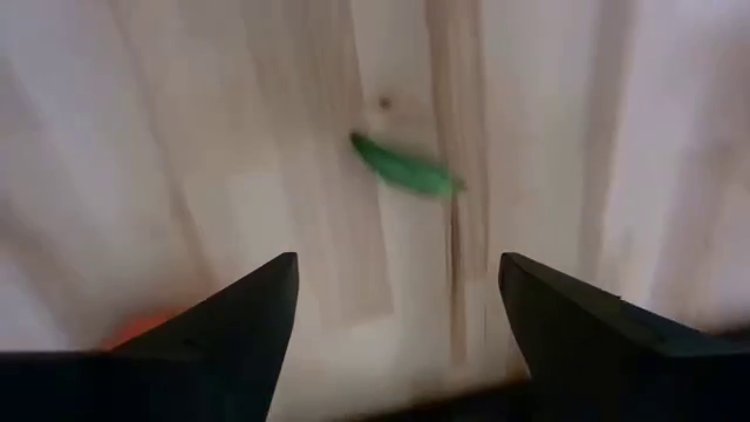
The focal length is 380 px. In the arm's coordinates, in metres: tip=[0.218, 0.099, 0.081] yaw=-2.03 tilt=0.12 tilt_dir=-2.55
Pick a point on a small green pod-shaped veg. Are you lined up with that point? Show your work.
Small green pod-shaped veg: pixel (403, 170)
Where the gripper would land: (378, 178)
Offset right in the image ≈ 0.013 m
Offset up in the image ≈ 0.004 m
Image right, in the arm's axes = (cos(yaw), sin(yaw)) = (cos(-2.03), sin(-2.03)) = (-0.443, -0.896)
Image up, in the arm's axes = (-sin(yaw), cos(yaw)) = (0.896, -0.443)
Move = offset right · image right + offset up · image up = 0.013 · (-0.443, -0.896) + 0.004 · (0.896, -0.443) = (-0.002, -0.013) m
New position = tip + move = (0.218, 0.099) + (-0.002, -0.013) = (0.216, 0.086) m
Distance to move = √((-0.002)² + (-0.013)²) = 0.013 m
Lined up (within 0.02 m)? 0.013 < 0.02, so yes
